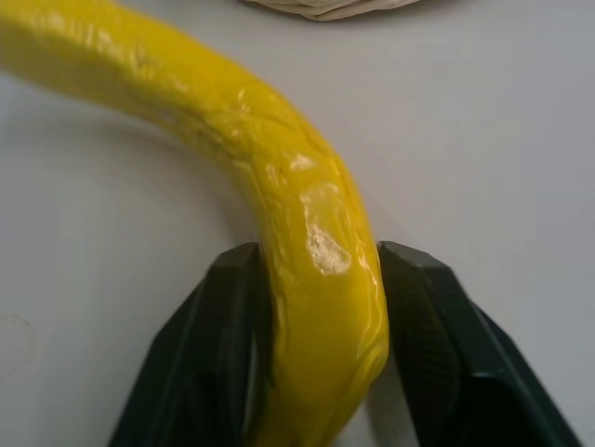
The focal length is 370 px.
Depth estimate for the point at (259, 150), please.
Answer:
It's roughly 7.5 cm from the lens.
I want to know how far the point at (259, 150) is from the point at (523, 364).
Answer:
I get 6.1 cm.
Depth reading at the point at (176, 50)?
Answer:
It's about 8.3 cm away.
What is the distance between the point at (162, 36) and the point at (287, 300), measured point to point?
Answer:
I'd say 6.7 cm.
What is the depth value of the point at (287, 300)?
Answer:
I'd say 6.8 cm.
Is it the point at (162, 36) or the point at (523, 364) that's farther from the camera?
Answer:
The point at (162, 36) lies farther out.
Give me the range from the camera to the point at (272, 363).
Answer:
6.8 cm.
